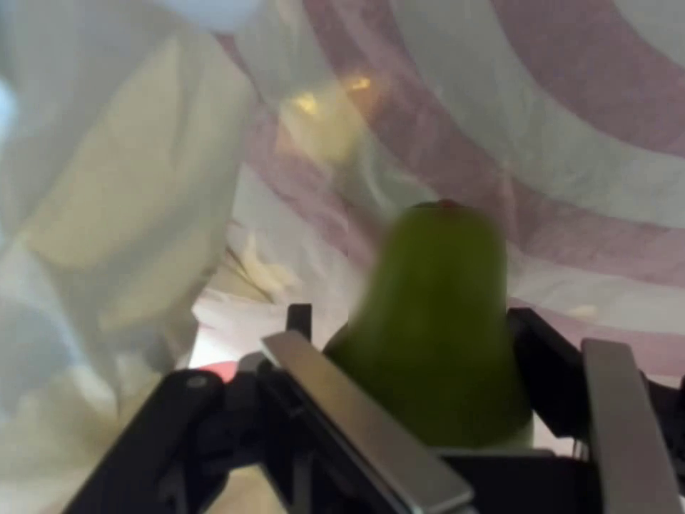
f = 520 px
deeper of the spot at column 185, row 440 and the spot at column 681, row 305: The spot at column 681, row 305
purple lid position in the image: Not in the image
range the spot at column 356, row 68 to the spot at column 115, row 475: 4in
the spot at column 516, row 458 vs the striped bag at column 599, row 193 farther: The striped bag at column 599, row 193
